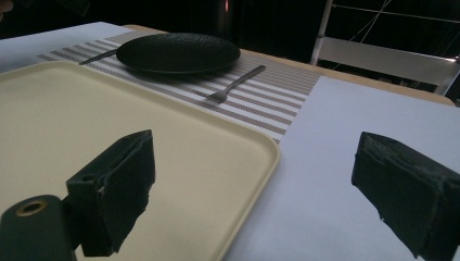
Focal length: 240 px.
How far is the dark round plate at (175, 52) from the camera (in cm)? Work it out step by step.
Physical size ≈ 20.6 cm
Opposite edges: (116, 53), (240, 53)
Size in pixels = 240 - 116 = 124 px
Distance = focal length * physical size / size in pixels = 240 * 20.6 / 124 = 39.9 cm
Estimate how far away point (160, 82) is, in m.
0.354
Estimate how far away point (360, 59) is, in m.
1.526
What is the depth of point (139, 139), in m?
0.084
